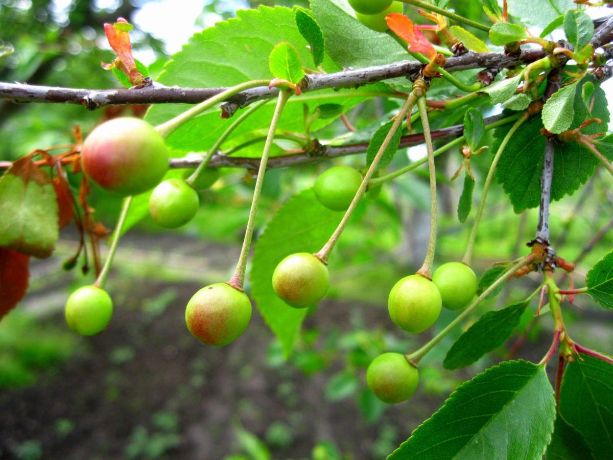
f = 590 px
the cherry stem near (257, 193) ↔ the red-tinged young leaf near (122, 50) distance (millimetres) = 36
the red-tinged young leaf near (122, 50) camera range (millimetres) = 98
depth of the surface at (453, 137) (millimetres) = 118
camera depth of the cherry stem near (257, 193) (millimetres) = 86
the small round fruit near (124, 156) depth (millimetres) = 72
